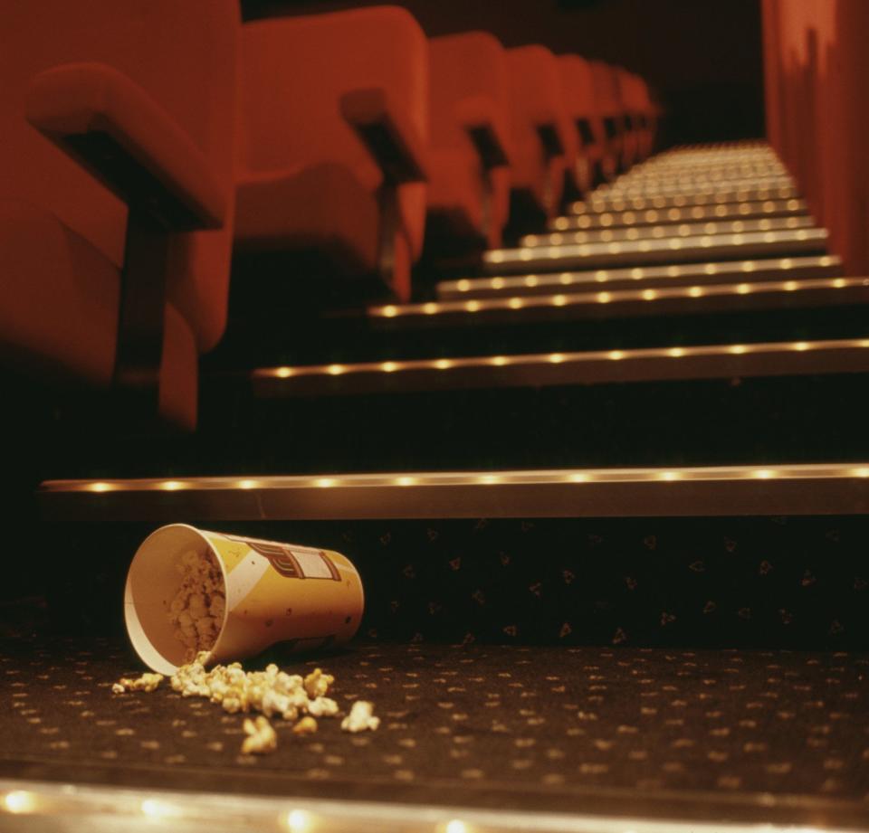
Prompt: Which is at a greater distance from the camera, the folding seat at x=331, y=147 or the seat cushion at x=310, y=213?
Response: folding seat

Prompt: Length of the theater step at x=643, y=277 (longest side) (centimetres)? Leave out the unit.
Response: 89

